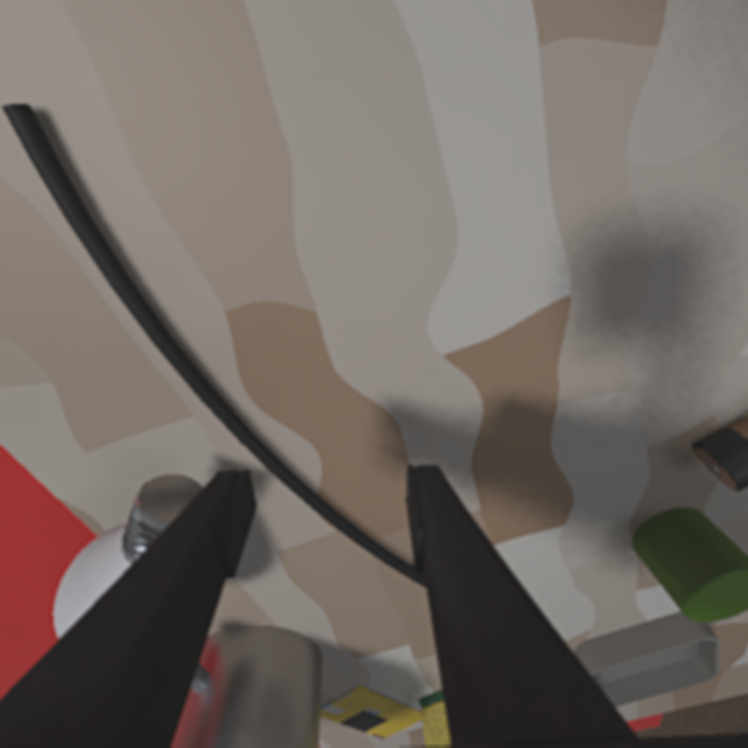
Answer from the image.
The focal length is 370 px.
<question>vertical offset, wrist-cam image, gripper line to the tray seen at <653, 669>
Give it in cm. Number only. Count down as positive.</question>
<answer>+27.8</answer>
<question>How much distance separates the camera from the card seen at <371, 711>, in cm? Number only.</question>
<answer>30.1</answer>
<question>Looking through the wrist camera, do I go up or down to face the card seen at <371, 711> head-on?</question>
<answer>down</answer>
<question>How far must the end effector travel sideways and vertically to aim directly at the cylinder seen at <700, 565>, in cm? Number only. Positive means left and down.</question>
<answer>-17.5, +10.1</answer>
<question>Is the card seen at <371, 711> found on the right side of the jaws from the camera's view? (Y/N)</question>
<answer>Y</answer>
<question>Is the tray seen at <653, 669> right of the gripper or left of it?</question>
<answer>right</answer>
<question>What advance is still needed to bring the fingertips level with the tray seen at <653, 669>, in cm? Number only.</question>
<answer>7.5</answer>
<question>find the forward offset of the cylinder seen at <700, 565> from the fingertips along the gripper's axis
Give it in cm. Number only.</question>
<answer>4.3</answer>
